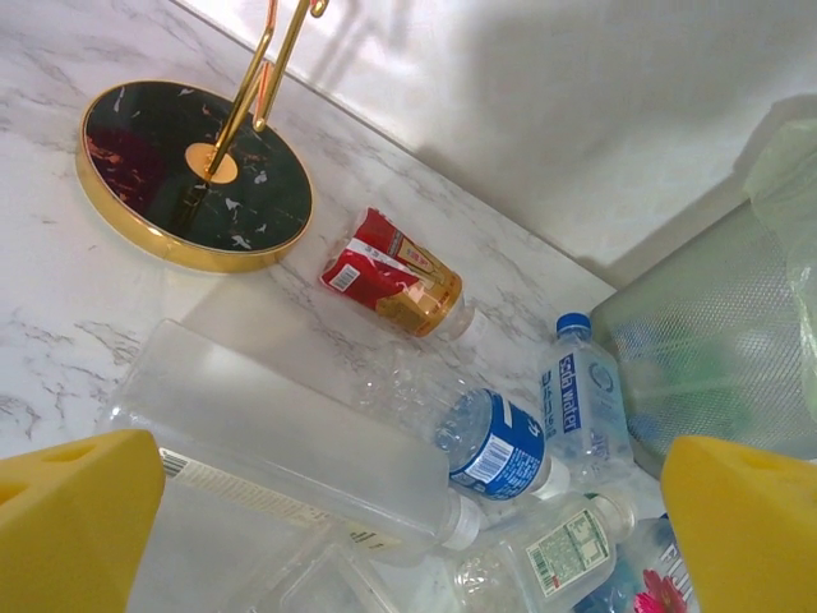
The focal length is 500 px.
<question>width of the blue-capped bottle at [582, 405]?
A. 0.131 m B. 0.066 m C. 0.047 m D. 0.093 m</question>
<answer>B</answer>
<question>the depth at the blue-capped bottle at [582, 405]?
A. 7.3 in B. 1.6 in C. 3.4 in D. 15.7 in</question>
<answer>D</answer>
